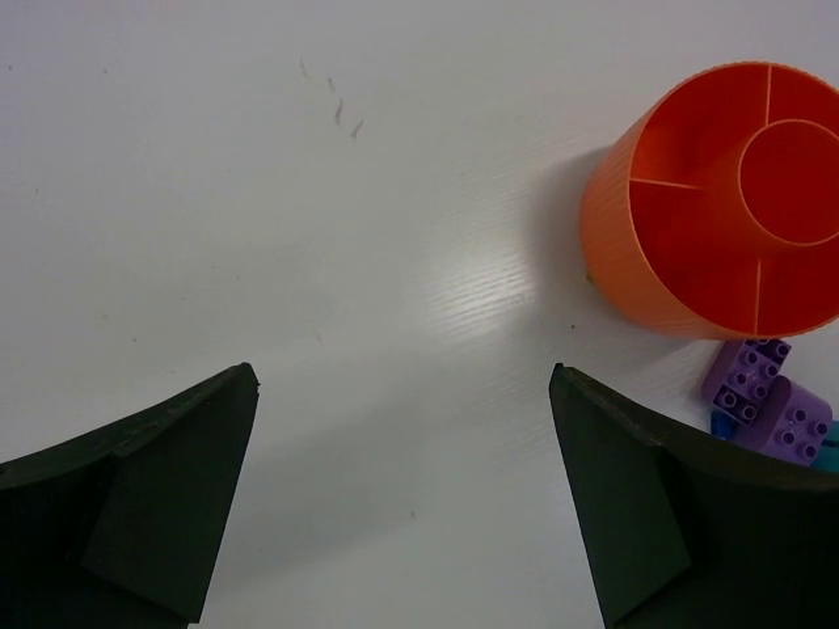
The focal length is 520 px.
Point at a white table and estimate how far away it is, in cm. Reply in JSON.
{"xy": [237, 184], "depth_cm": 34.1}
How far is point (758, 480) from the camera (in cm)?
6.5
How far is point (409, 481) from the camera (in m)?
0.335
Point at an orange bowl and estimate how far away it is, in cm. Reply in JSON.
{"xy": [628, 256], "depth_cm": 27.8}
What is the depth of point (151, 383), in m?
0.328
